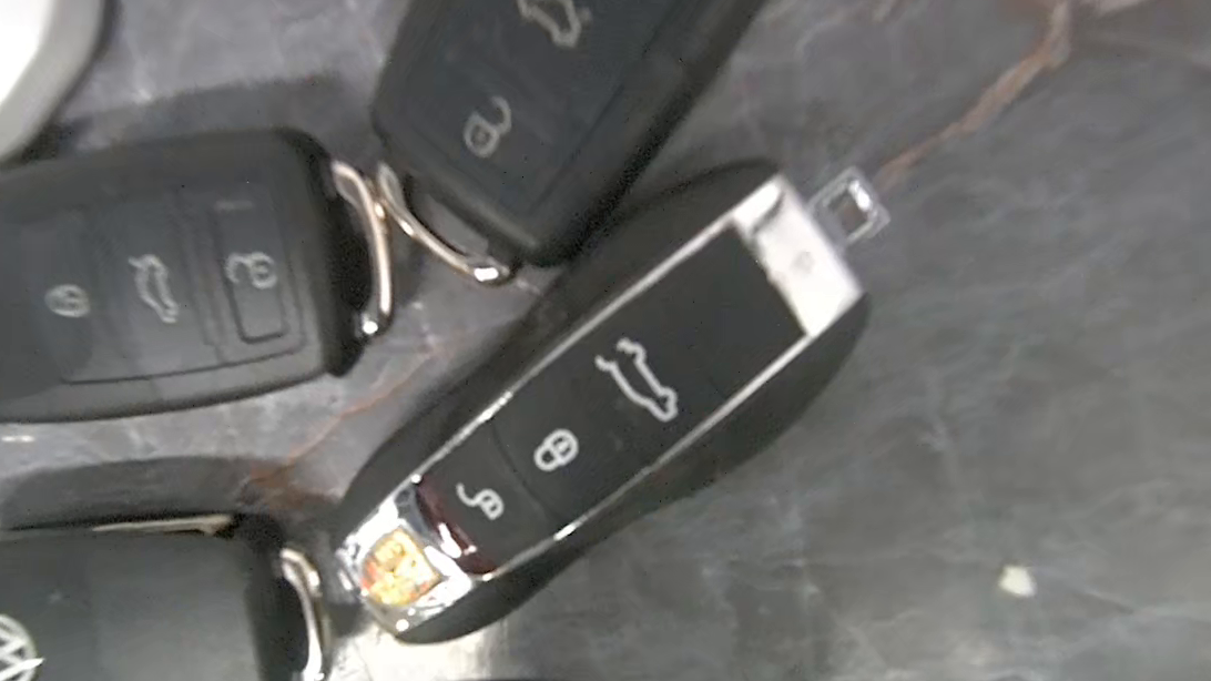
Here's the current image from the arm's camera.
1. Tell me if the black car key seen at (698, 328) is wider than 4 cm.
Nope.
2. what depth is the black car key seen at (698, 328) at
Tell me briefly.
I'd estimate 8.6 cm.
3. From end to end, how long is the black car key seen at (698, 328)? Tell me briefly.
About 7.7 cm.
